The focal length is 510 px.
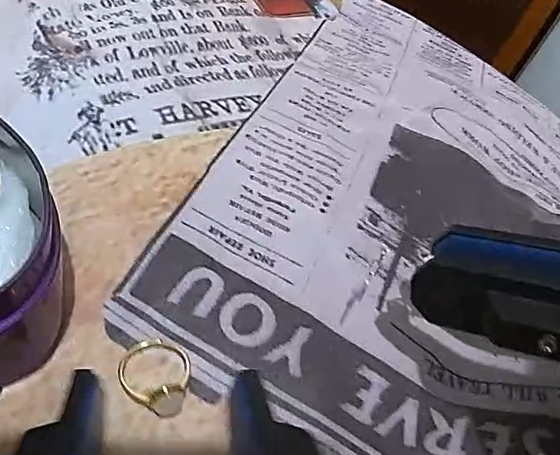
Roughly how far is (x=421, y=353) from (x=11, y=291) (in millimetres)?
117

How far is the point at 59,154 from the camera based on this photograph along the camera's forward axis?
0.16m

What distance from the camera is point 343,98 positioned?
0.22 m

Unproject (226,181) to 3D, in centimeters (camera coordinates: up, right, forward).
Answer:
(1.6, -1.8, 17.3)

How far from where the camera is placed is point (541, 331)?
0.332 feet

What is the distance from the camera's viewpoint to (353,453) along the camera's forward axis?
12.5 centimetres

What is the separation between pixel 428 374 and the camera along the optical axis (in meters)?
0.14

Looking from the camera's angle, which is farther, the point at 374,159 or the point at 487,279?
the point at 374,159

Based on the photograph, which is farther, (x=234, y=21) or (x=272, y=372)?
(x=234, y=21)

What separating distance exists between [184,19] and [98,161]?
0.10m

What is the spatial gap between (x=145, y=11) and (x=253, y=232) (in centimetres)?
12.7

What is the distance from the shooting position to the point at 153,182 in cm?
16.3

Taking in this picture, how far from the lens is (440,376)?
0.478 feet

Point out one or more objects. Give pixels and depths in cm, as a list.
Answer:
- purple heart-shaped tin (3, 322): 9.6 cm
- pale stone (156, 380): 12.4 cm

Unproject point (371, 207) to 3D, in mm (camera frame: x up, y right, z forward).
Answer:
(7, 33, 182)

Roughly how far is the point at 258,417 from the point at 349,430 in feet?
0.12

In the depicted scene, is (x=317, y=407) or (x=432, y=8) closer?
(x=317, y=407)

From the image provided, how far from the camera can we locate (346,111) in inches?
8.45
